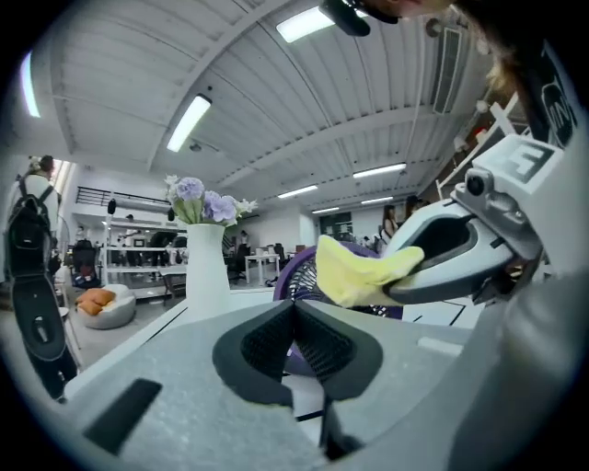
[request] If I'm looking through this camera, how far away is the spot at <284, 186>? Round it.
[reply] 425 cm
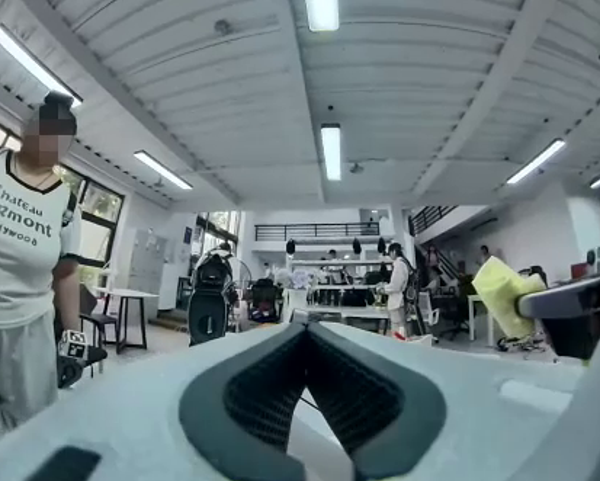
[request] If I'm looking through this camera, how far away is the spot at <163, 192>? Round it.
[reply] 450 cm
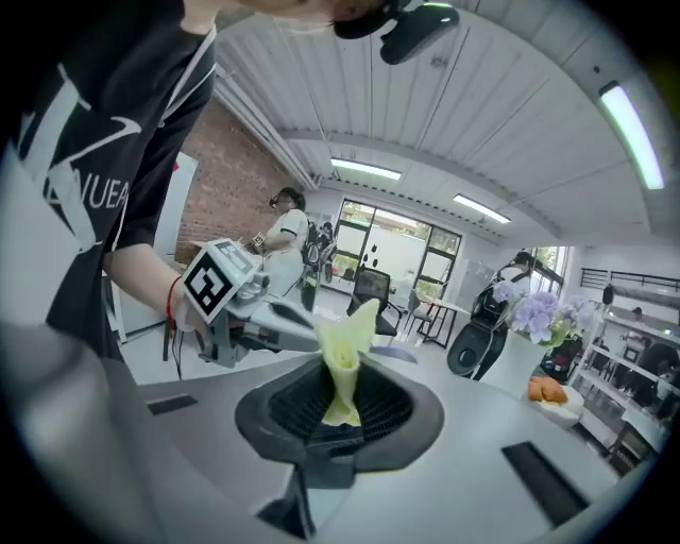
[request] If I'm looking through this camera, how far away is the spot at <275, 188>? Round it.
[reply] 303 cm
